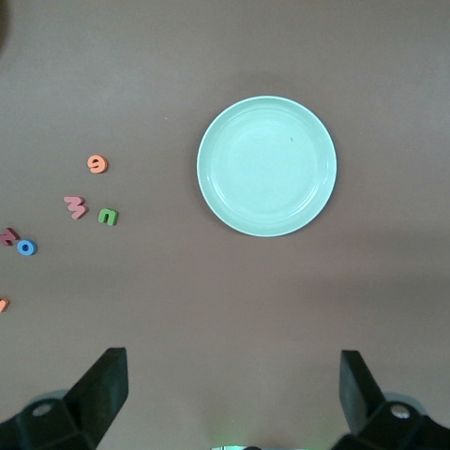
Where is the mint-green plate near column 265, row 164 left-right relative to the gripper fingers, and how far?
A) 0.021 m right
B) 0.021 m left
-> A
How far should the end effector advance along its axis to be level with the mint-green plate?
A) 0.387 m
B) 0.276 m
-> A
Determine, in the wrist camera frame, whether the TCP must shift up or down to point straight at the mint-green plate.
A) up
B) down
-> A
